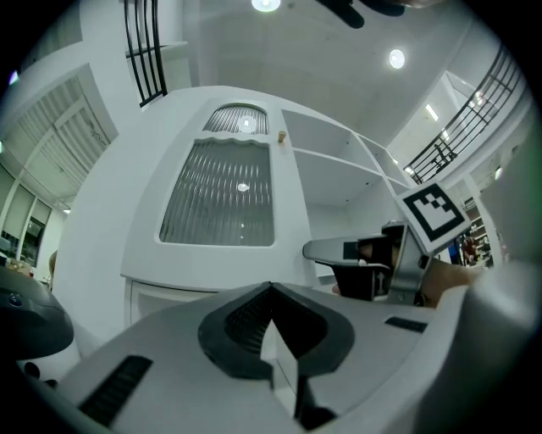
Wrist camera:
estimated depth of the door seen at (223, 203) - 20.2 cm
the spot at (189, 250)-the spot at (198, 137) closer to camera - the spot at (189, 250)
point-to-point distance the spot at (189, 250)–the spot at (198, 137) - 25.8 cm
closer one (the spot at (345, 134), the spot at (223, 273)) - the spot at (223, 273)
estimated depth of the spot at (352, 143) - 51.4 cm
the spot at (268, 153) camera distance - 26.9 cm
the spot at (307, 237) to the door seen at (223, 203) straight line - 14.8 cm
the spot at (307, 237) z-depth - 19.7 cm
